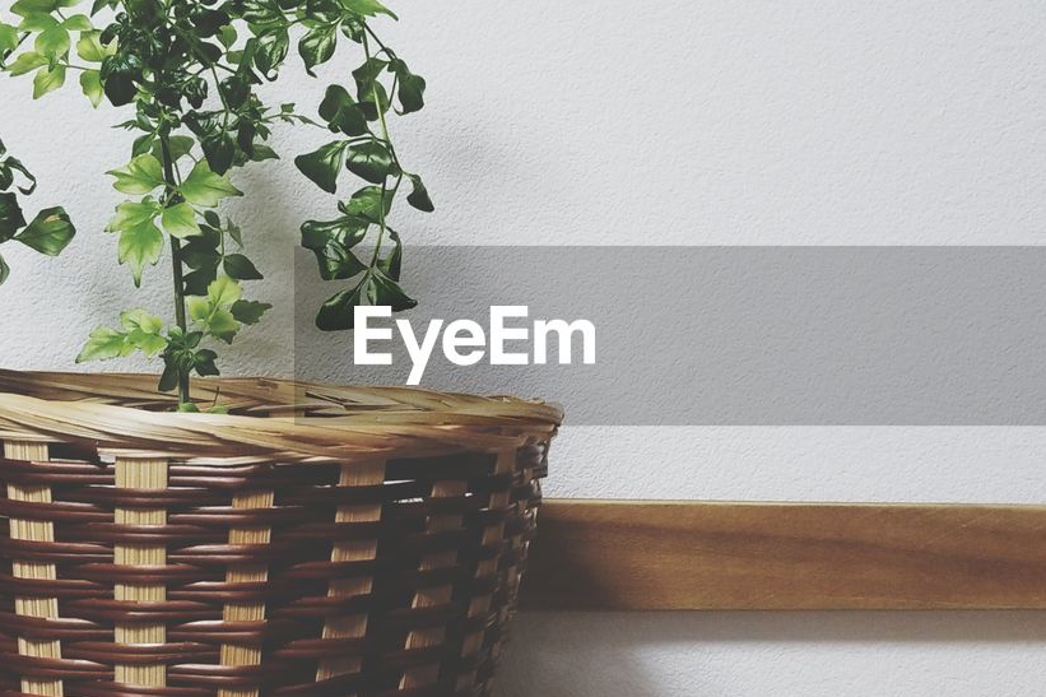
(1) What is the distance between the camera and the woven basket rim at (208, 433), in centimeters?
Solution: 59.1 cm
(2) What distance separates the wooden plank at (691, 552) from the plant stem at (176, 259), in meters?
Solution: 0.269 m
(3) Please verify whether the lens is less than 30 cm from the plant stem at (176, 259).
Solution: no
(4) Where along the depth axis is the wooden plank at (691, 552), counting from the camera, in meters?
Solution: 0.846 m
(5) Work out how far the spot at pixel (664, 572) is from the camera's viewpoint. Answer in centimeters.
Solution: 84.4 cm
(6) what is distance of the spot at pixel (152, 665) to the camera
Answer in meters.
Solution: 0.603 m
